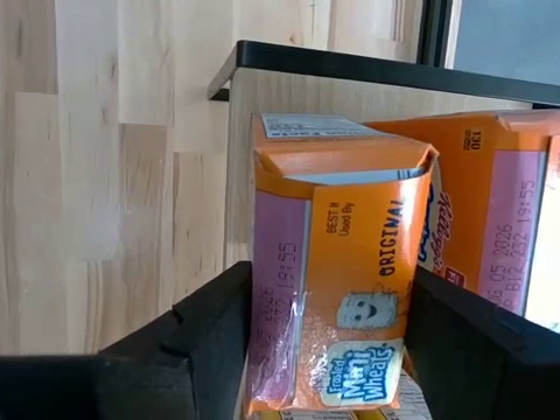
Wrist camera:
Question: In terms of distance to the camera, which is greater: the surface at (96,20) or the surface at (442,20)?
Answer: Checking the surface at (96,20) against the surface at (442,20), the farther from the camera turns out to be the surface at (442,20).

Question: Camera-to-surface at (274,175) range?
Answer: The surface at (274,175) lies at roughly 77 mm from the camera.

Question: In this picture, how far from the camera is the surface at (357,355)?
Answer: Seen from the camera, the surface at (357,355) lies at a depth of 89 mm.

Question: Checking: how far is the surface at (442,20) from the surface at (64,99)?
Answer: Taking depth into account, the surface at (442,20) and the surface at (64,99) are 349 mm apart.

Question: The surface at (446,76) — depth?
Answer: The camera sees the surface at (446,76) at a depth of 185 mm.

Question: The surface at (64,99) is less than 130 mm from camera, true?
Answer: No.

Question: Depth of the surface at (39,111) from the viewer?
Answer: Relative to the camera, the surface at (39,111) sits at a depth of 301 mm.

